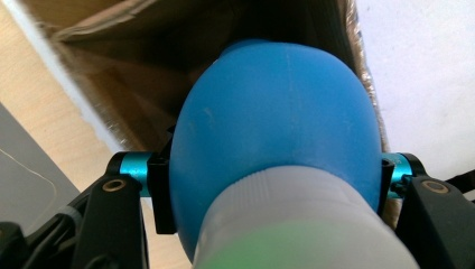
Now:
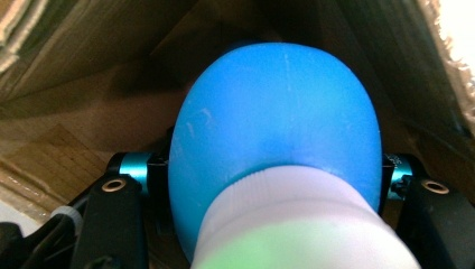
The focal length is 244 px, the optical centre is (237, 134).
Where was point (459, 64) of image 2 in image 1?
[368, 82]
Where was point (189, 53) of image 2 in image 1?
[200, 42]
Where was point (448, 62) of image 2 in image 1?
[363, 79]
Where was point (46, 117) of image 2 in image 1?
[109, 58]
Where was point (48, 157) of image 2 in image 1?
[110, 85]
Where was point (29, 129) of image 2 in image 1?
[101, 63]
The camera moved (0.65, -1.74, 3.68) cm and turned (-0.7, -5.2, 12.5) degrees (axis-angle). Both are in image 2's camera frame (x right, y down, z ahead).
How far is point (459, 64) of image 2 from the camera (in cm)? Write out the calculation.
Same point in image 1: (368, 82)
Lens distortion: small
With the camera's turn undone = (368, 82) rotated by (0.7, 5.2, -12.5) degrees = (383, 45)
Disparity in x = 383 − 459 = -76 px
Pixels from centre = 383 − 237 = 146 px
Depth = (focal length × move right − pixels from centre × move ahead) / disparity = (244 × 0.65 − 146 × 3.68) / (-76) = (158.6 − 537.28) / (-76) = -378.68 / (-76) = 5.0 cm
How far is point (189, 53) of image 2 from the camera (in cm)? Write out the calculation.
Same point in image 1: (200, 42)
Lens distortion: small
With the camera's turn undone = (200, 42) rotated by (0.7, 5.2, -12.5) degrees = (203, 48)
Disparity in x = 203 − 189 = 14 px
Pixels from centre = 203 − 237 = -34 px
Depth = (focal length × move right − pixels from centre × move ahead) / disparity = (244 × 0.65 − (-34) × 3.68) / 14 = (158.6 − (-125.12)) / 14 = 283.72 / 14 = 20.3 cm
